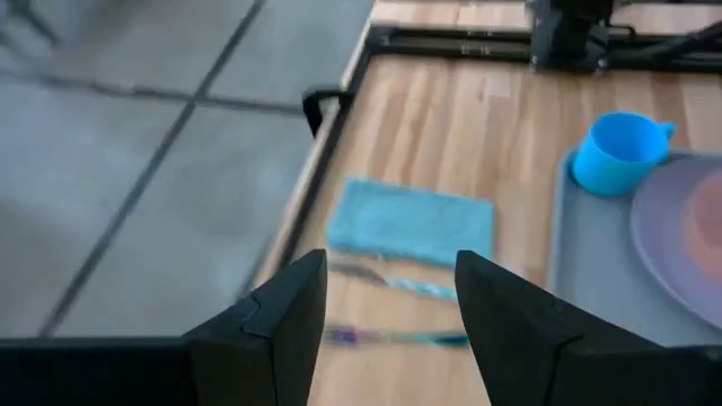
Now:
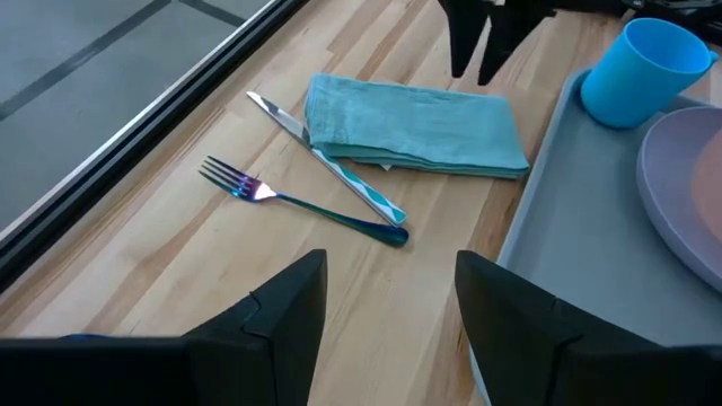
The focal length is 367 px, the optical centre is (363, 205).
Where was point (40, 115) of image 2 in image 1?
[127, 242]
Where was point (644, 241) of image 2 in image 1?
[655, 296]
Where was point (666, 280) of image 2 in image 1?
[679, 326]
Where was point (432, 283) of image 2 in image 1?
hidden
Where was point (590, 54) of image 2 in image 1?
[574, 124]
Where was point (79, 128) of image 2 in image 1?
[159, 243]
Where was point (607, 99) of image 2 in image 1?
[595, 181]
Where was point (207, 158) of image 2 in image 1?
hidden
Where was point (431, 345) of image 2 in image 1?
out of view
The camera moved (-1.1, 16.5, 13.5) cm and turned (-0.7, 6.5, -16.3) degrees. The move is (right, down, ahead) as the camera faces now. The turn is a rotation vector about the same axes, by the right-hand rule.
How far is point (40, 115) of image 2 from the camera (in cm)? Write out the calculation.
Same point in image 1: (127, 242)
Lens distortion: small
Without the rotation = (127, 242) rotated by (0.7, -6.5, 16.3) degrees = (63, 161)
Shift in y = 161 - 115 = 46 px
Pixels from centre = 161 - 205 = -44 px
Depth = (focal length * move down - pixels from centre * move ahead) / shift = (367 * 16.5 - (-44) * 13.5) / 46 = (6055.5 - (-594)) / 46 = 6649.5 / 46 = 144.6 cm
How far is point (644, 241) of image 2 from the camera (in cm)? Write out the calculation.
Same point in image 1: (655, 296)
Lens distortion: small
Without the rotation = (655, 296) rotated by (0.7, -6.5, 16.3) degrees = (559, 351)
Shift in y = 351 - 241 = 110 px
Pixels from centre = 351 - 205 = 146 px
Depth = (focal length * move down - pixels from centre * move ahead) / shift = (367 * 16.5 - 146 * 13.5) / 110 = (6055.5 - 1971) / 110 = 4084.5 / 110 = 37.1 cm
